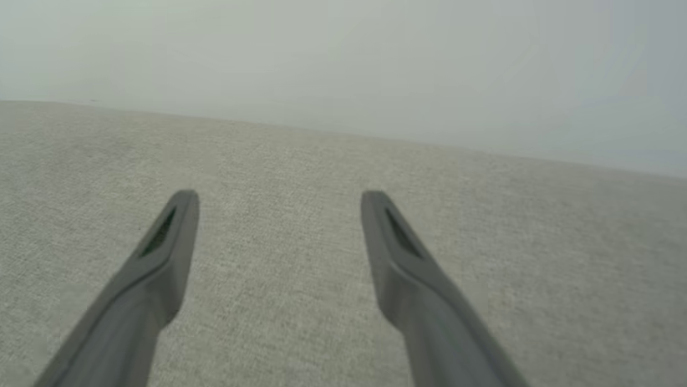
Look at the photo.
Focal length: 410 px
Operator: What's the depth of the point at column 64, row 366 in this frame in centimeters?
Robot: 5.7 centimeters
Operator: Along the camera's depth axis, how much farther is the point at column 411, row 70 than the point at column 11, row 252 in centimeters?
Robot: 27.7 centimeters
Operator: Which lies at the greater depth: the point at column 551, row 7 or the point at column 118, row 297?
Robot: The point at column 551, row 7
